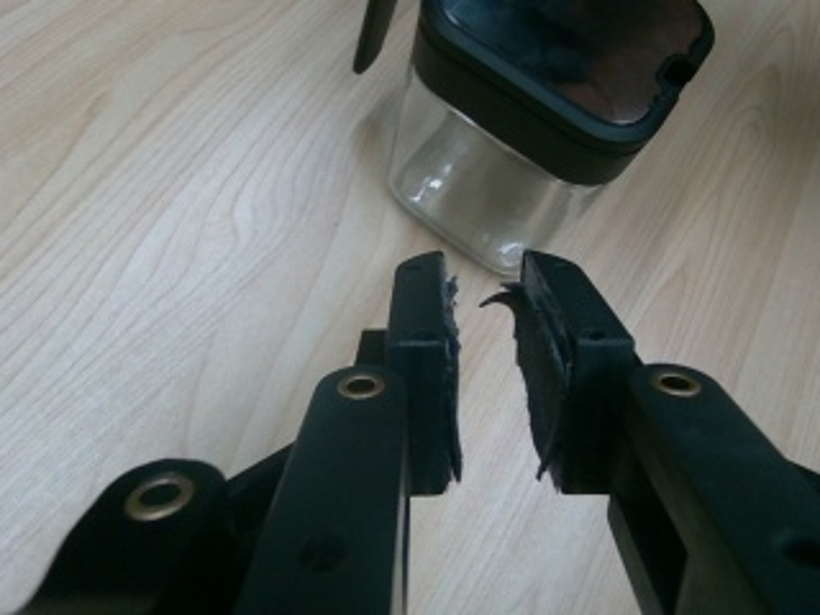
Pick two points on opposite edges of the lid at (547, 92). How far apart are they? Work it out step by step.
Real span ≈ 6.6 cm
Endpoints: (436, 92), (677, 92)
Span in pixels = 677 − 436 = 241 px
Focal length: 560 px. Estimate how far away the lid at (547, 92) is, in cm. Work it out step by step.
Depth = focal length × real span ÷ span in pixels = 560 × 6.6 ÷ 241 = 15.3 cm
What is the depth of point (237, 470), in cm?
17.4
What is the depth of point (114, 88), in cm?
21.7
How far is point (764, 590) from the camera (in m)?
0.05
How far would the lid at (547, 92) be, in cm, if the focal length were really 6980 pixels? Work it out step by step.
Depth = focal length × real span ÷ span in pixels = 6980 × 6.6 ÷ 241 = 191.2 cm
